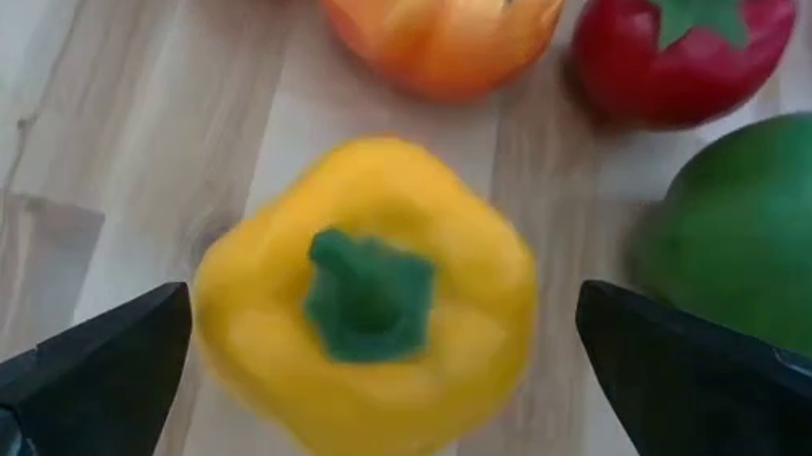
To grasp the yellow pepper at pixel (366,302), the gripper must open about 6.4 centimeters.
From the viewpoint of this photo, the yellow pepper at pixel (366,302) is 9.9 centimeters away.
